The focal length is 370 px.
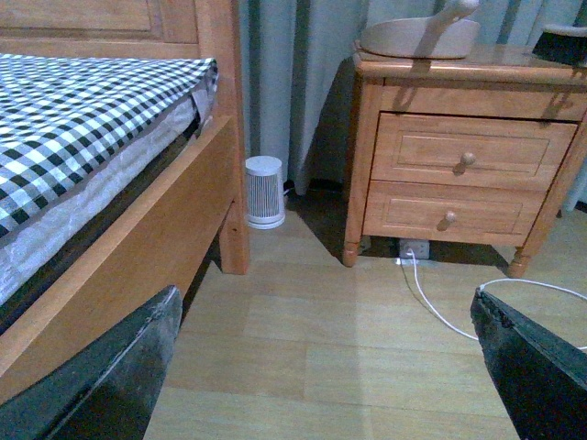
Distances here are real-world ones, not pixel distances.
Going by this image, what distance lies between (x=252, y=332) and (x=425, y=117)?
56.3 centimetres

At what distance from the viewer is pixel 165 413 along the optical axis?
60.8 cm

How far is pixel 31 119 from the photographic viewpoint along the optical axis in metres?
0.330

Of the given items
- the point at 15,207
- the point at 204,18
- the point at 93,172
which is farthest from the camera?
the point at 204,18

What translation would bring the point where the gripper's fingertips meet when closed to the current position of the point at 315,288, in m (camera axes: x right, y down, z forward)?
(0.046, 0.130, 0.776)

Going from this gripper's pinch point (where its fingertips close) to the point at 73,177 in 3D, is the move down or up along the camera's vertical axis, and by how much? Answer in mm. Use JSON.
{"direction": "up", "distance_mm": 60}

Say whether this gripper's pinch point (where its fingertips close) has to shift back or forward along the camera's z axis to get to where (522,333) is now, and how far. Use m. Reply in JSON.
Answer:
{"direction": "back", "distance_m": 0.021}

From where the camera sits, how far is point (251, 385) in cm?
66.2

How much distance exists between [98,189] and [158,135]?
0.139 metres

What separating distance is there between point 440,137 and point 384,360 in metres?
0.463

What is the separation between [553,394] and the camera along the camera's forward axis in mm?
73

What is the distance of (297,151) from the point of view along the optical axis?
109.4cm

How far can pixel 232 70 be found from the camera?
62.9cm

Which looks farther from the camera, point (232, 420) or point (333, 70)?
point (333, 70)

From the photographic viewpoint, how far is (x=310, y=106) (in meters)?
1.019

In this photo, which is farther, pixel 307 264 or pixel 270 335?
pixel 307 264

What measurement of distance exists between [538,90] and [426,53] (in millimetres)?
222

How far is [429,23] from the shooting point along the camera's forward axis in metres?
0.652

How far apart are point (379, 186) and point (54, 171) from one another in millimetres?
667

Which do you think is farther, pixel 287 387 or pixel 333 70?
pixel 333 70

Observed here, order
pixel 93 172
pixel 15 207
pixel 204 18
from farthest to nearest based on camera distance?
pixel 204 18 > pixel 93 172 > pixel 15 207

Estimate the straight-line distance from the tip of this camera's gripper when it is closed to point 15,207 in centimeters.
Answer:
24.8

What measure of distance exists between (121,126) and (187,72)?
0.675 feet

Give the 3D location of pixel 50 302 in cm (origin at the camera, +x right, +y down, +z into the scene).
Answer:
(-17.7, 5.7, 26.5)

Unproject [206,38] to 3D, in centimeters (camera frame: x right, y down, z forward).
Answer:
(-14.4, -31.0, 60.5)

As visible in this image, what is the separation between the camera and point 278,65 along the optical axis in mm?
935

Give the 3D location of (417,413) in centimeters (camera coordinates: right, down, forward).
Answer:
(21.4, 32.4, 62.4)
